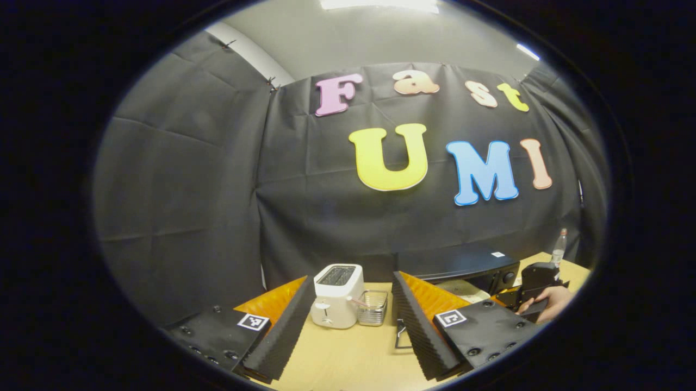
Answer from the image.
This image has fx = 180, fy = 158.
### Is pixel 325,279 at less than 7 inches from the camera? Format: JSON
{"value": false}

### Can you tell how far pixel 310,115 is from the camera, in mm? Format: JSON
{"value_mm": 848}

